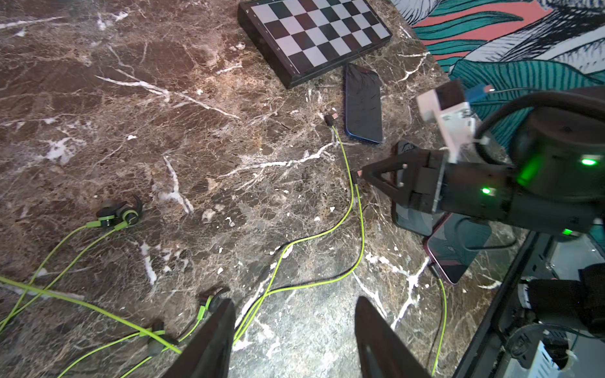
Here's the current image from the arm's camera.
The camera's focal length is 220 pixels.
Judging by depth only, is the point at (179, 369) nearer to the viewer than the blue-edged phone seen at (363, 104)?
[a] Yes
[b] No
a
The point at (46, 29) — depth?
[a] 516 mm
[b] 1098 mm
[c] 243 mm
c
Any idea how far the red-edged phone seen at (456, 252) is from the checkerboard seen at (315, 33)?
[a] 408 mm
[b] 839 mm
a
What depth would a depth sensor at the camera report for the checkerboard seen at (315, 33)?
[a] 188 mm
[b] 97 mm
[c] 367 mm
[d] 50 mm
c
What's the camera depth reading for the red-edged phone seen at (456, 252)?
[a] 162 mm
[b] 785 mm
[c] 1727 mm
[d] 357 mm
d
Say the depth of the point at (343, 371).
[a] 251 mm
[b] 732 mm
[c] 358 mm
[d] 512 mm
a
how far away is the point at (493, 42) from the camera in this shot
[a] 300 mm
[b] 502 mm
b
